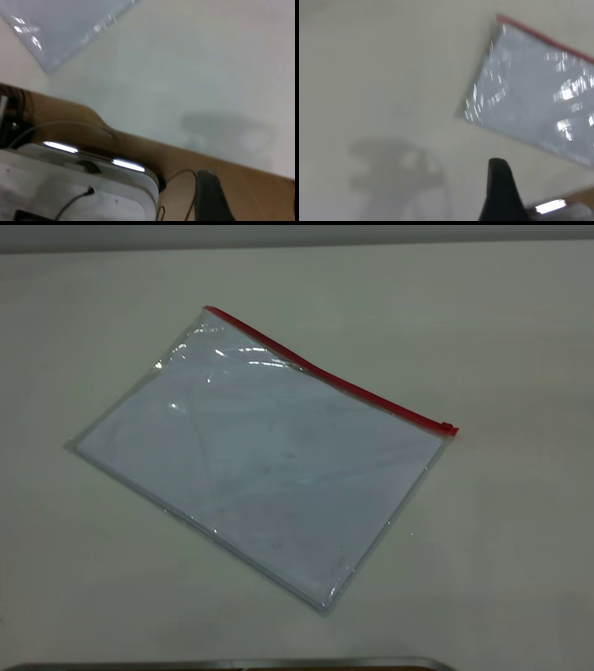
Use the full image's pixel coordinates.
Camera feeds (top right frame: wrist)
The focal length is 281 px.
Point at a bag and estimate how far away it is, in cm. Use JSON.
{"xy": [539, 92], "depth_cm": 59.4}
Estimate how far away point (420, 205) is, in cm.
53.7
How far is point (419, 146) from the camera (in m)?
0.549
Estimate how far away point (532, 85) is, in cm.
59.2
